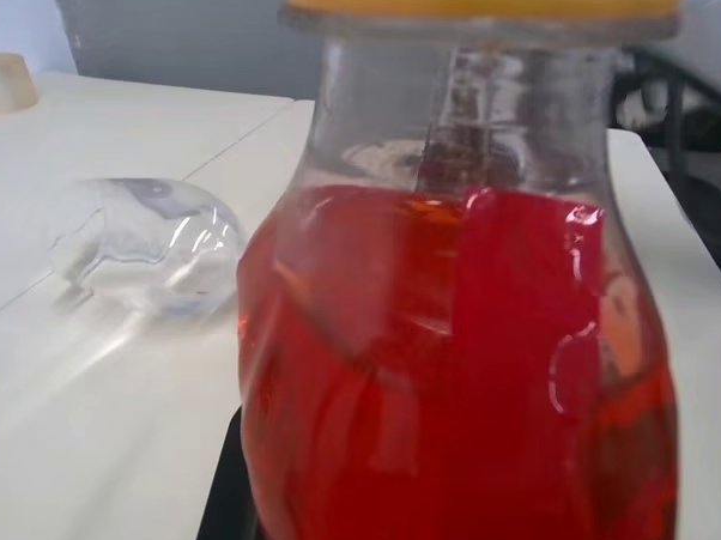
**Question:** Pick the nearer of pixel (59,43) and pixel (104,333).
**Answer:** pixel (104,333)

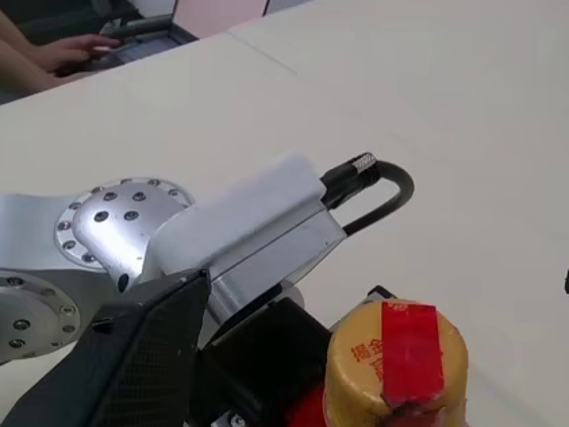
**Question:** Pick the nearer of pixel (34,299) and pixel (161,423).
**Answer:** pixel (161,423)

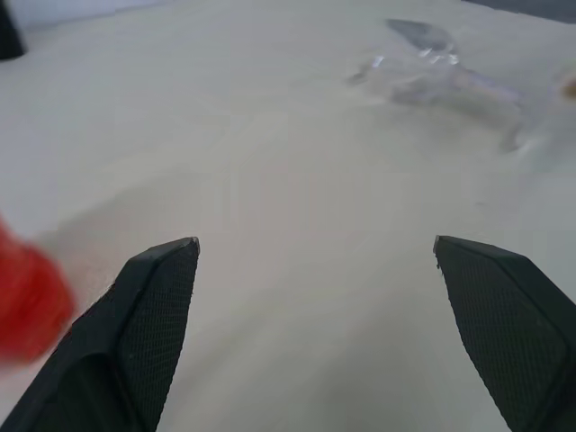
**Question:** Pick the nearer of pixel (454,85) and pixel (135,398).
**Answer:** pixel (135,398)

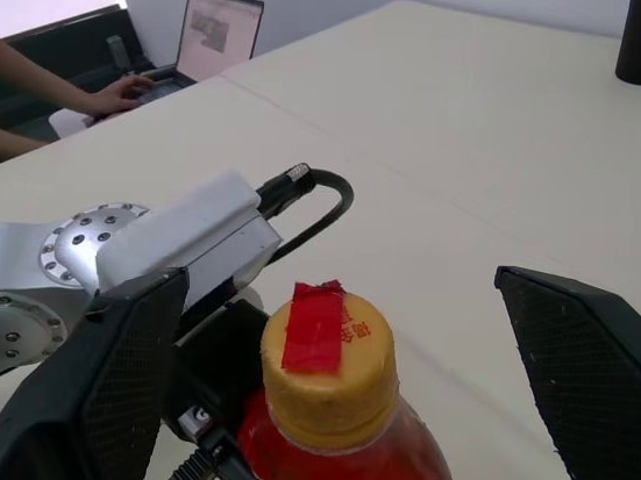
**Question:** Pick the nearer of pixel (520,309) and pixel (613,360).
**Answer:** pixel (613,360)

